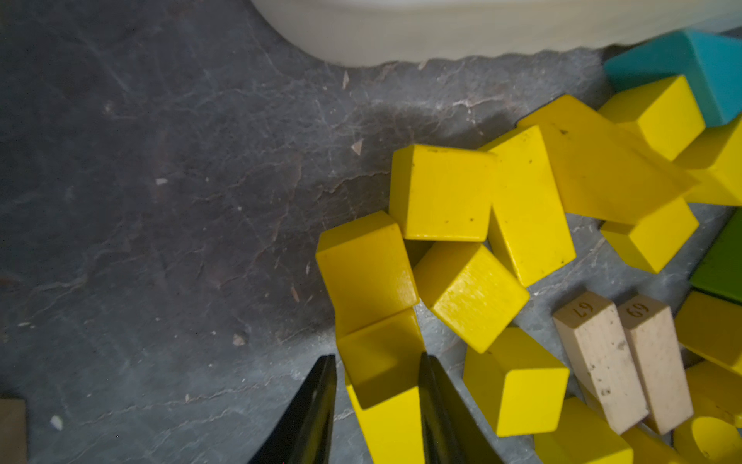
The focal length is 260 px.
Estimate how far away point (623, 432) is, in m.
0.14
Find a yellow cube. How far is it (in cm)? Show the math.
Pixel: (516, 379)
Endpoints: (479, 407), (559, 361)
Apparent size = √((559 − 479)² + (407 − 361)²) = 92 px
Physical size ≈ 4.0 cm
Depth = focal length × physical size ÷ apparent size = 260 × 4.0 ÷ 92 = 11.3 cm
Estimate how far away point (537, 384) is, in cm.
10.7
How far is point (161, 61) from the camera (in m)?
0.09
